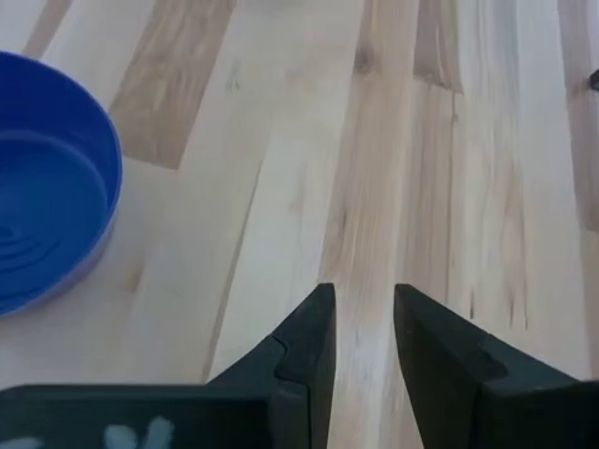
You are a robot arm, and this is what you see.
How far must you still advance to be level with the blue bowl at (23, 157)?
Something like 10.2 cm.
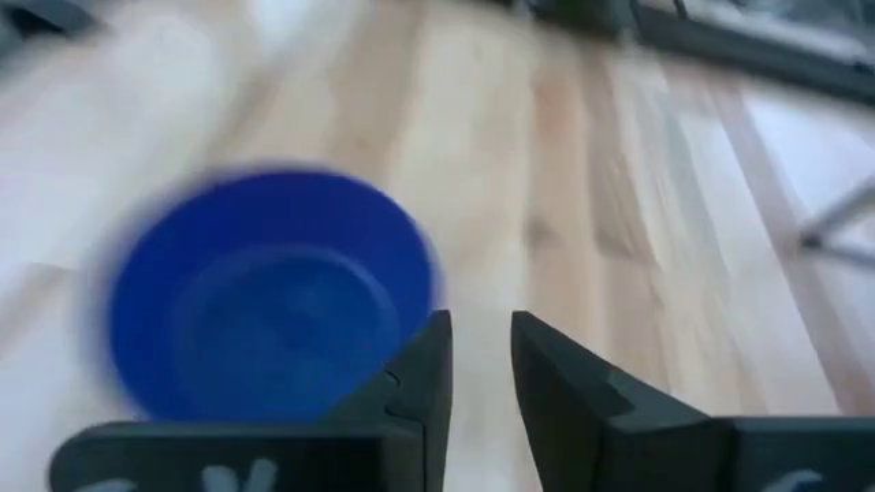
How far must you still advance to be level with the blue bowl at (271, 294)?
Something like 8.5 cm.
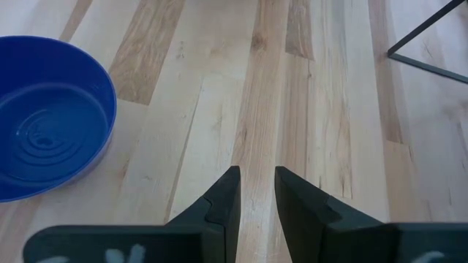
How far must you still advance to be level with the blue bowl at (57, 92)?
Something like 10.6 cm.
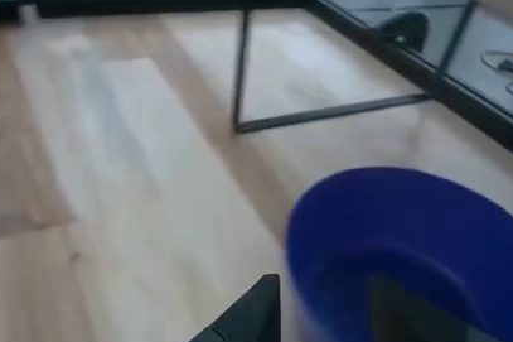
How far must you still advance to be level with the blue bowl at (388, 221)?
Something like 10.2 cm.
